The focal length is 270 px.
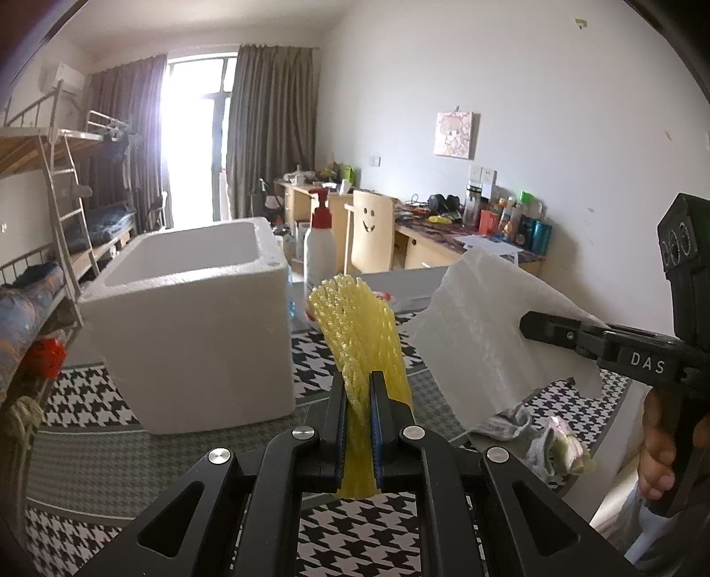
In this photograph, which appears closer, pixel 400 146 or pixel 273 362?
pixel 273 362

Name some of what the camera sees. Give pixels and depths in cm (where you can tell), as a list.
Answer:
- pump bottle [320,248]: 34.3 cm
- open white foam box [195,320]: 16.9 cm
- white sheet [479,337]: 17.6 cm
- yellow foam net sleeve [359,328]

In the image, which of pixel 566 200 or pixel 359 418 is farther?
pixel 566 200

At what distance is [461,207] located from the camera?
53.56 inches

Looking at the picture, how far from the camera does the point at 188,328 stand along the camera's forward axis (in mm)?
170

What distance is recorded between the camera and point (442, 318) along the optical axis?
190 millimetres

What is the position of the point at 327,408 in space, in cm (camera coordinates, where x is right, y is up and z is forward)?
(-1.1, -3.7, 9.9)

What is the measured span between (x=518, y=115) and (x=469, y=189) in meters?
0.527

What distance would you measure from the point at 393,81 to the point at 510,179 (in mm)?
1382

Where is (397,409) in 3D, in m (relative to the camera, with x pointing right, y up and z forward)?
(0.016, -0.038, 0.100)

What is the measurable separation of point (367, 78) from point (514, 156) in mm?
1794

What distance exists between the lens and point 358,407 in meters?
0.107

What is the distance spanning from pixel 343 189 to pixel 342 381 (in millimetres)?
1947

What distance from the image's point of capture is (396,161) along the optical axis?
1.878 m

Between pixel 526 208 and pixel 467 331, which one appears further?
pixel 526 208

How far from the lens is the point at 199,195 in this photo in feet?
9.951

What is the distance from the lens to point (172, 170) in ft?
8.727

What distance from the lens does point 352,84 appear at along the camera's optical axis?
2132 mm
